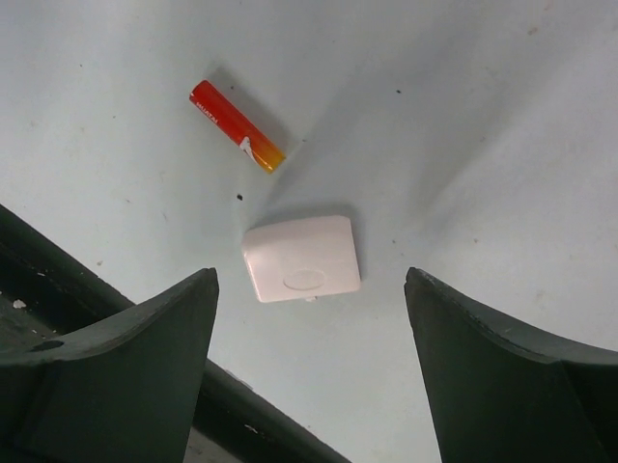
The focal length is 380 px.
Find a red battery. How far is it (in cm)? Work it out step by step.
Position in the image: (237, 125)
Endpoints: (195, 86), (278, 166)
Span in the image = √((278 − 195)² + (166 − 86)²) = 115 px
Actual span ≈ 4.4 cm
Depth = focal length × actual span ÷ span in the image = 380 × 4.4 ÷ 115 = 14.5 cm
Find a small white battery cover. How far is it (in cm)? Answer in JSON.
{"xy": [302, 258], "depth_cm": 17.3}
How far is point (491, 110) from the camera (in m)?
0.146
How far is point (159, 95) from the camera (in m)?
0.155
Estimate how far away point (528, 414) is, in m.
0.065
